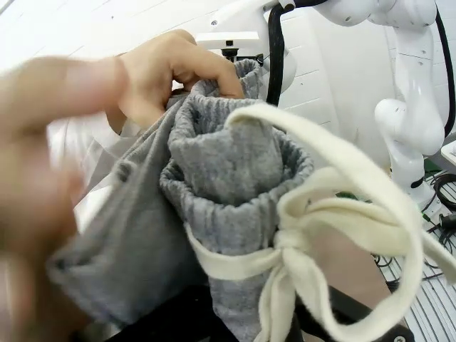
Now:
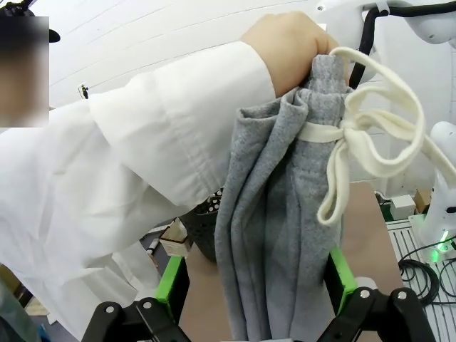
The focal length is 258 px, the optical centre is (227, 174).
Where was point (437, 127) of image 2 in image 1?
[379, 106]
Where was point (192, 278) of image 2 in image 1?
hidden
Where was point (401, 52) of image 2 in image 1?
[331, 38]
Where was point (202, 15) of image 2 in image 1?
[126, 44]
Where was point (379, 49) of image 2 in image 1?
[308, 40]
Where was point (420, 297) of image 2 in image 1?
hidden
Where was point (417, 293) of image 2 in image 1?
hidden
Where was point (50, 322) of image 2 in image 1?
out of view
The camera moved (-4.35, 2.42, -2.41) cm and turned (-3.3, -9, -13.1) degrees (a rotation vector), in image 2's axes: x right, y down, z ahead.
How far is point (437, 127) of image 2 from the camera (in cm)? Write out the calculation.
In image 1: (379, 106)
Lens distortion: too large to triangulate
Depth ≈ 57.6 cm
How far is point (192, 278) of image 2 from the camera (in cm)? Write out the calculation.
In image 1: hidden, so can't triangulate
Depth ≈ 64.7 cm
